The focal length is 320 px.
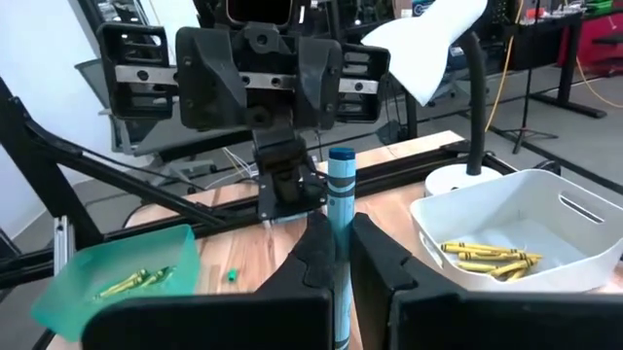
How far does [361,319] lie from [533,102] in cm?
348.8

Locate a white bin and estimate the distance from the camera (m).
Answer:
(506, 247), 0.410 m

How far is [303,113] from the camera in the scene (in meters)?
0.182

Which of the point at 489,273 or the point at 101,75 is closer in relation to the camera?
the point at 489,273

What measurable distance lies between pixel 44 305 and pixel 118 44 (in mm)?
392

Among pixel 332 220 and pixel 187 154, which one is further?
pixel 187 154

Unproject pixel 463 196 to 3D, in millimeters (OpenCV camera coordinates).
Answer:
(192, 29, 413)

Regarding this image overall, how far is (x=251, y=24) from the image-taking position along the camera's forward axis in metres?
0.204

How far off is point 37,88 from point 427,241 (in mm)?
3419

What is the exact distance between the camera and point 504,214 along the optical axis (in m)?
0.437

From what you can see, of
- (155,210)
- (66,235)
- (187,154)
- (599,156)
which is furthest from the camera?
(599,156)

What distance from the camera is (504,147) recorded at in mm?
2271

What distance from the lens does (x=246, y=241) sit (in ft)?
1.755

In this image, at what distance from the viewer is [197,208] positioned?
0.551 m

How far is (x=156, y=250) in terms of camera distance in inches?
19.92

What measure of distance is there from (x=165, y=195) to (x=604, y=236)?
0.604 metres

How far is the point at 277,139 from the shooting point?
1.678 ft

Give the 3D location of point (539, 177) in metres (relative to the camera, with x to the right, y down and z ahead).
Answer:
(0.292, 0.003, 0.412)
